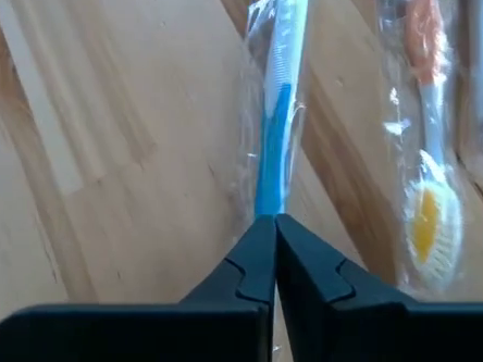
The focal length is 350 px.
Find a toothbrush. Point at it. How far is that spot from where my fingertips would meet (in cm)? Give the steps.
Where the fingertips would meet: pixel (279, 225), depth ≈ 10.9 cm
Toothbrush: pixel (283, 72), depth ≈ 12.5 cm
Forward = object depth − fingertip depth = 12.5 − 10.9 = 1.6 cm
Right of the fingertips ≈ 0.3 cm
Down from the fingertips ≈ -5.2 cm
Total distance = √(forward² + right² + down²) = √(1.6² + 0.3² + (-5.2)²) = 5.4 cm
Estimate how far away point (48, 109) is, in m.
0.140
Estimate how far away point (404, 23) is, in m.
0.129
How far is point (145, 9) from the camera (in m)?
0.144
